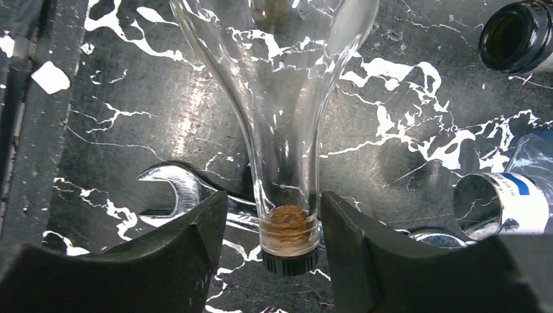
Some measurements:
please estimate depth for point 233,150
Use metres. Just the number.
0.181
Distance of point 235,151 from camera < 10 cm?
no
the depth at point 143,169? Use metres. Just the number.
0.181
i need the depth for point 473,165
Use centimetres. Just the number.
18.8
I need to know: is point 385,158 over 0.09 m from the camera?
yes
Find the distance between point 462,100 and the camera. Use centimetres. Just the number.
18.0
